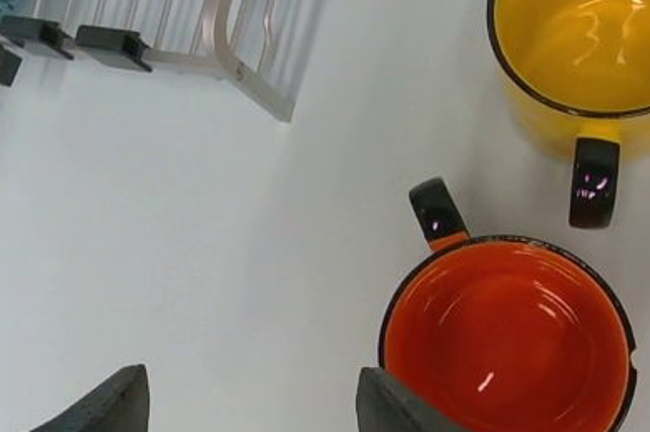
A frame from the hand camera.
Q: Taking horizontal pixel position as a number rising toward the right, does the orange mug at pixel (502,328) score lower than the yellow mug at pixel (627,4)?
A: Yes
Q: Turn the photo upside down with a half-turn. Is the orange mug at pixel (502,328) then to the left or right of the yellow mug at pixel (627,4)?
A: Right
